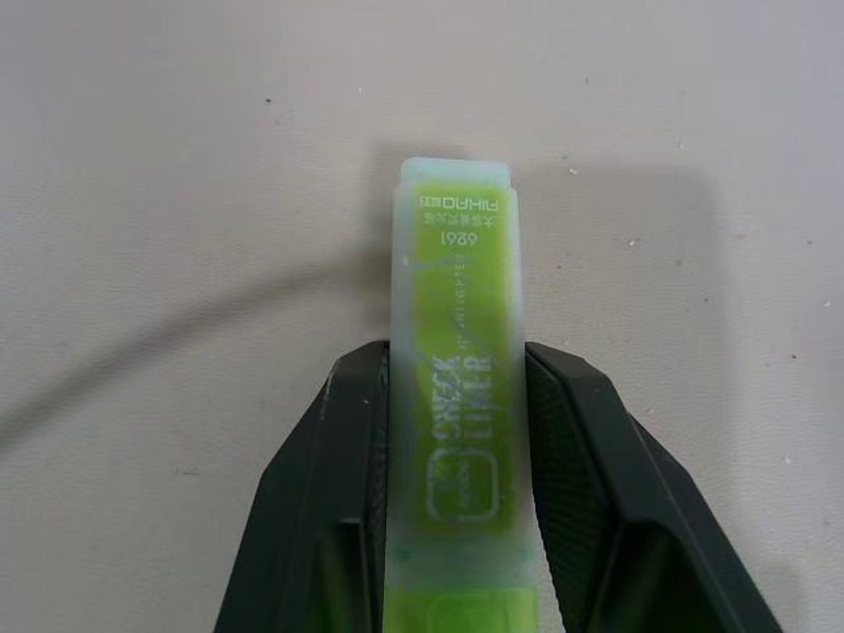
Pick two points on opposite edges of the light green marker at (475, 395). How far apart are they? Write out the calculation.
Actual span ≈ 2.2 cm
Edge pixels: (393, 395), (524, 395)
Span in pixels = 524 − 393 = 131 px
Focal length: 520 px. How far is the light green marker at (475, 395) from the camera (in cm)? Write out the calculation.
Depth = focal length × actual span ÷ span in pixels = 520 × 2.2 ÷ 131 = 8.7 cm
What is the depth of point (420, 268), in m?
0.098
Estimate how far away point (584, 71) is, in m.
0.128
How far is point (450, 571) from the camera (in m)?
0.081
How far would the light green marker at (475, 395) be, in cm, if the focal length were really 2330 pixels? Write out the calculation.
Depth = focal length × actual span ÷ span in pixels = 2330 × 2.2 ÷ 131 = 39.1 cm
